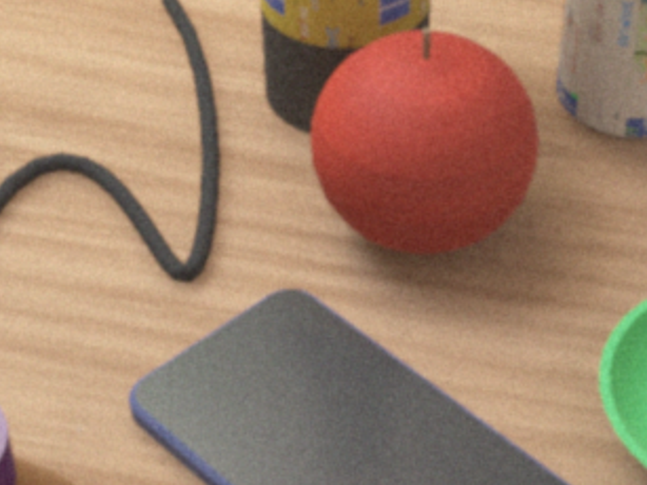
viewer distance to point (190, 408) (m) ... 0.51
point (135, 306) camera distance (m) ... 0.56
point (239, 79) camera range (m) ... 0.64
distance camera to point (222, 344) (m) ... 0.53
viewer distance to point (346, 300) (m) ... 0.56
